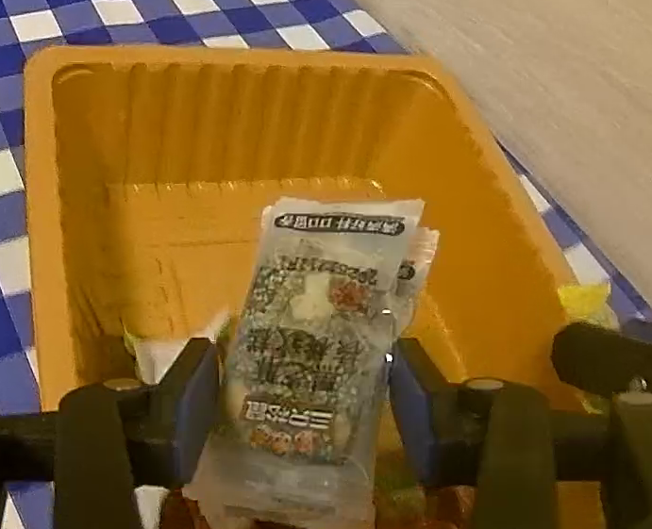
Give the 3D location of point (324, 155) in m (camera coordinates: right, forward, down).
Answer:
(-0.001, 0.362, -0.057)

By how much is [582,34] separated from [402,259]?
271 millimetres

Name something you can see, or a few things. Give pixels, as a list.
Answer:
- clear snack packet [317, 332]

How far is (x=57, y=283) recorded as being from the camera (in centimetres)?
21.8

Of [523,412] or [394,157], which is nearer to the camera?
[523,412]

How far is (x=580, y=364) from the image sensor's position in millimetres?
194

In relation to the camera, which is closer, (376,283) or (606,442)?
(606,442)

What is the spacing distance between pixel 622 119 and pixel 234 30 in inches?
9.69

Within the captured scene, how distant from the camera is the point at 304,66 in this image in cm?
32.4

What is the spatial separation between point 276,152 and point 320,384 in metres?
0.218

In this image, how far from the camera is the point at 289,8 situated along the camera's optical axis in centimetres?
46.3

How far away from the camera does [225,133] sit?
1.088ft

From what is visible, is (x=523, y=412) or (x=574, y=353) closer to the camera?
(x=523, y=412)

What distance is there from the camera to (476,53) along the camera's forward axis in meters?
0.431

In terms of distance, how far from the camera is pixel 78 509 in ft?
0.231

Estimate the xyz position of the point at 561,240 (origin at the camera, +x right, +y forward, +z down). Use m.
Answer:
(0.138, 0.397, -0.012)

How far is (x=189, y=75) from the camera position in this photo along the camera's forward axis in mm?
305

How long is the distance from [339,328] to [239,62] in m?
0.194
